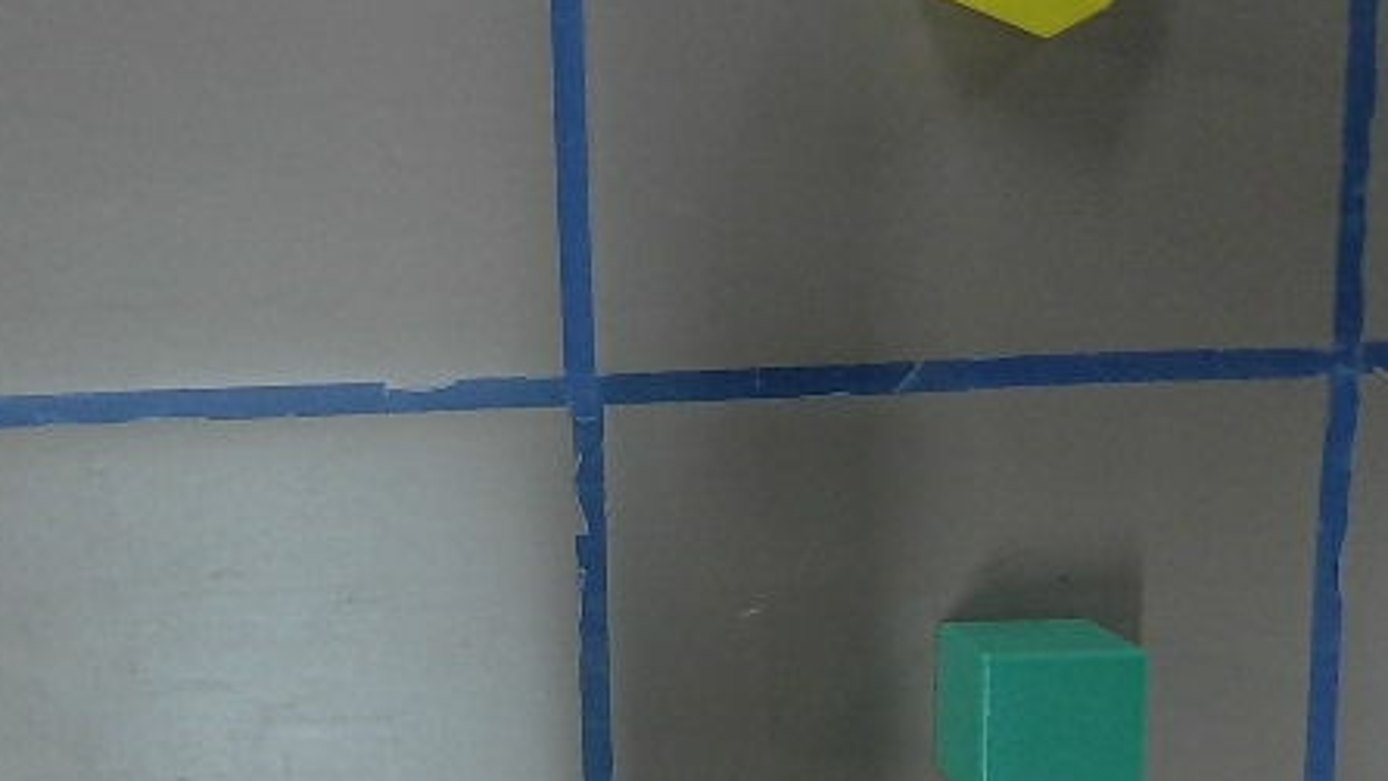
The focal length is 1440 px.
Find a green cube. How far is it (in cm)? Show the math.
Pixel: (1041, 704)
Endpoints: (938, 717), (1143, 717)
Size in the image = 1143 - 938 = 205 px
Real size ≈ 6.2 cm
Distance from the camera = focal length · real size / size in the image = 1440 · 6.2 / 205 = 43.6 cm
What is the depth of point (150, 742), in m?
0.477
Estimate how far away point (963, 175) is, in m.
0.448
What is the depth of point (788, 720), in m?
0.476
